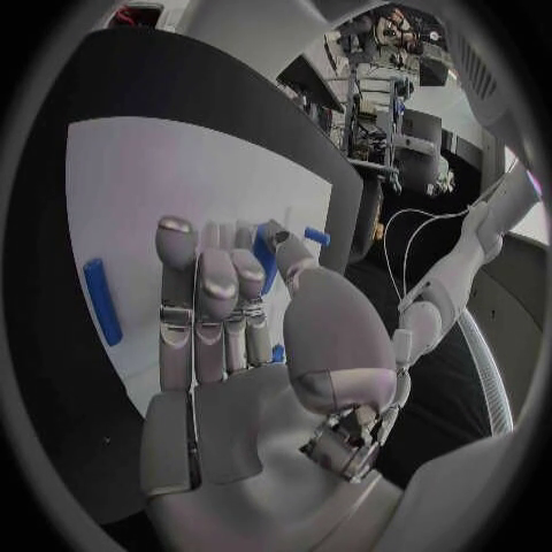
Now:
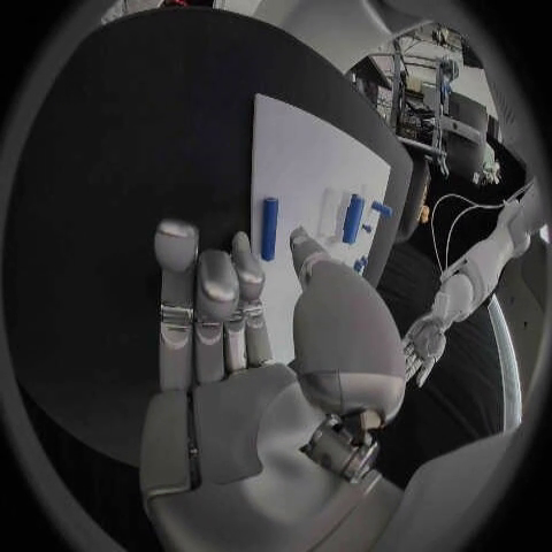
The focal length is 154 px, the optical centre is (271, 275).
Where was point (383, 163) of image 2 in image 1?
[320, 180]
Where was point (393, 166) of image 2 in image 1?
[336, 184]
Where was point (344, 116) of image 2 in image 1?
[239, 115]
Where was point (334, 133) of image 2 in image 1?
[216, 141]
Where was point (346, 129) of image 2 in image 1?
[245, 133]
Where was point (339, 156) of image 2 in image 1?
[231, 174]
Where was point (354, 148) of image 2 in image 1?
[263, 160]
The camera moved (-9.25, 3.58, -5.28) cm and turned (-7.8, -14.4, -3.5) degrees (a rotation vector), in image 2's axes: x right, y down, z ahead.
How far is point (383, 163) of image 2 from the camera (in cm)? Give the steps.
Match in image 1: (320, 180)
Lens distortion: too large to triangulate
Estimated depth: about 25.9 cm
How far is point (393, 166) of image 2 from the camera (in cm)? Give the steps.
Match in image 1: (336, 184)
Lens distortion: too large to triangulate
Estimated depth: about 30.3 cm
